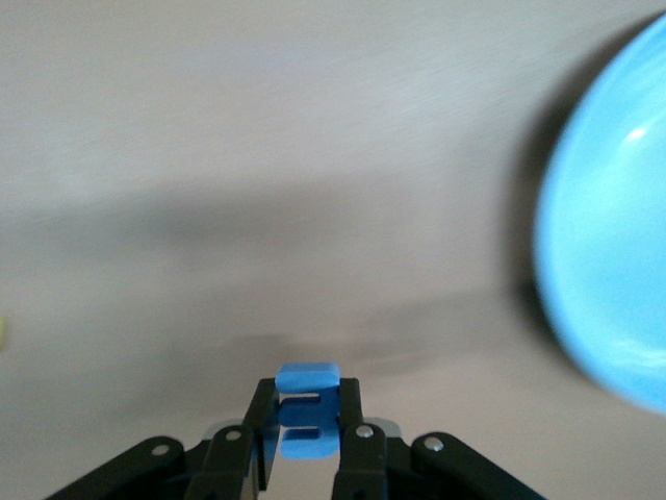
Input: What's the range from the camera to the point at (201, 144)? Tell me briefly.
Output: Its depth is about 18.8 cm.
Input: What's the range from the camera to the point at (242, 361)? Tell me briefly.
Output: Its depth is about 21.3 cm.
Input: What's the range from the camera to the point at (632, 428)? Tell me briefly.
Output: Its depth is about 22.4 cm.
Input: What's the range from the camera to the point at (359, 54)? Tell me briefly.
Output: Its depth is about 18.0 cm.
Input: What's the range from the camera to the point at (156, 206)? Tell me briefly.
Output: Its depth is about 19.4 cm.
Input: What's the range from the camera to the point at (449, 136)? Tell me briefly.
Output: Its depth is about 18.8 cm.
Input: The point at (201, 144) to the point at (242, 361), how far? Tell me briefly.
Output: approx 11.2 cm
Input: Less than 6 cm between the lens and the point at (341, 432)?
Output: no
